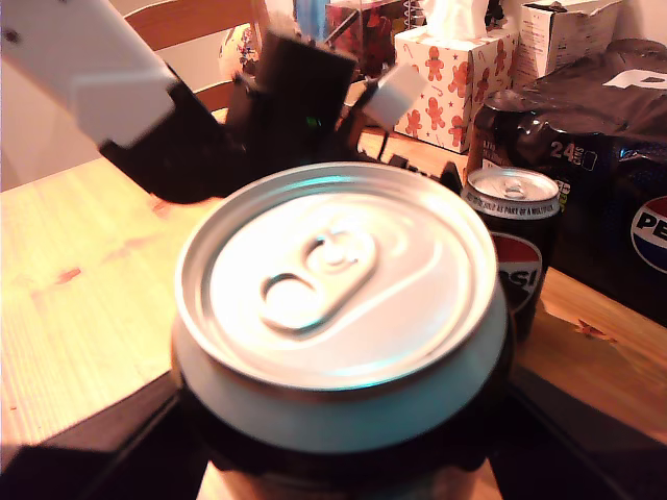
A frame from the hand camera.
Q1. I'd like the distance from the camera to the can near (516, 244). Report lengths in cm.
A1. 28 centimetres.

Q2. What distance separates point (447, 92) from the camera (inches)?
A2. About 22 inches from the camera.

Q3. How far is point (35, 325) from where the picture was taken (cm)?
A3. It's about 41 centimetres away.

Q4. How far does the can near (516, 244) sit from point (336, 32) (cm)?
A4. I get 61 centimetres.

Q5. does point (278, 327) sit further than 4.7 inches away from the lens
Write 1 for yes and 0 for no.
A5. 0

